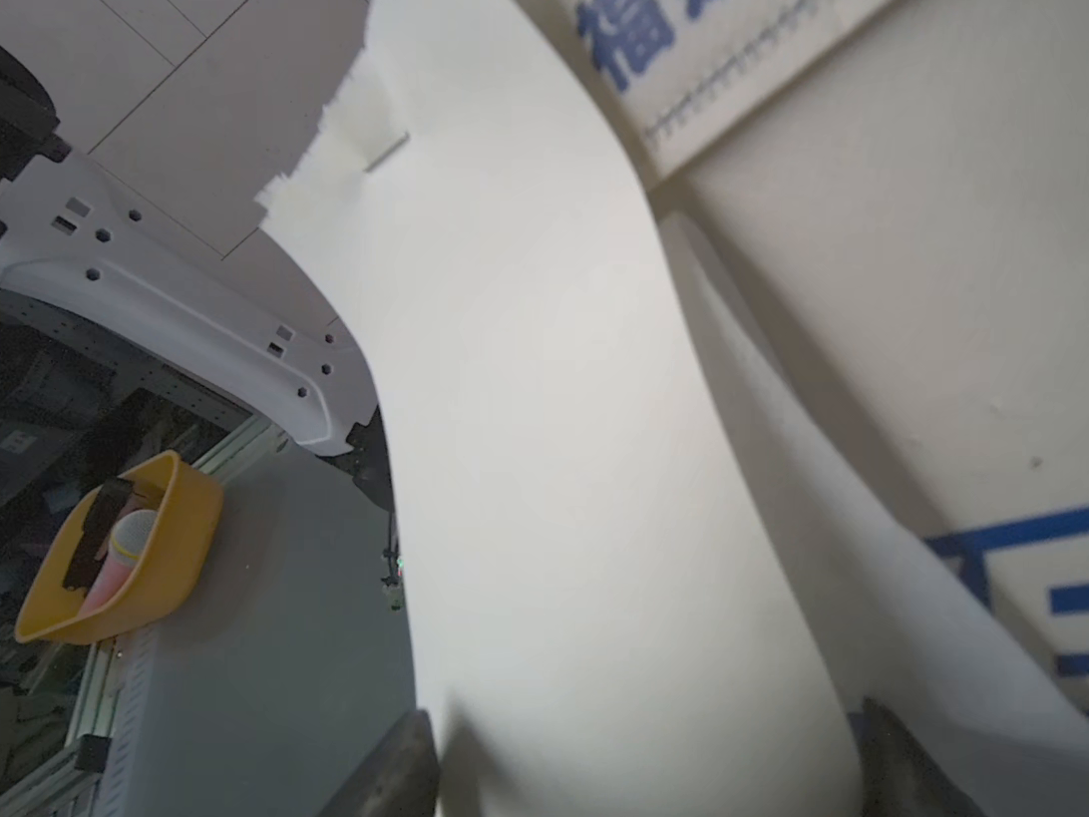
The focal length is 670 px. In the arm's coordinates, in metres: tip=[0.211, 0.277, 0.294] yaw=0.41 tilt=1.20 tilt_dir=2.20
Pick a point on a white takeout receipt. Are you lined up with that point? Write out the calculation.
White takeout receipt: pixel (543, 396)
Where the gripper would land if lowered straight down: (645, 739)
Gap right in the image ≈ 0.006 m (as if seen from straight overhead; perspective puts the point's pixel left of the landing spot)
Gap up in the image ≈ 0.028 m
Image right, in the arm's axes = (cos(yaw), sin(yaw)) = (cos(0.41), sin(0.41)) = (0.917, 0.399)
Image up, in the arm's axes = (-sin(yaw), cos(yaw)) = (-0.399, 0.917)
Move = gap right · image right + gap up · image up = 0.006 · (0.917, 0.399) + 0.028 · (-0.399, 0.917) = (-0.006, 0.028) m
Target = tip + move = (0.211, 0.277) + (-0.006, 0.028) = (0.205, 0.305) m
Length of the move = √((-0.006)² + 0.028²) = 0.029 m
Lined up (within 0.02 m)? 0.029 ≥ 0.02, so no
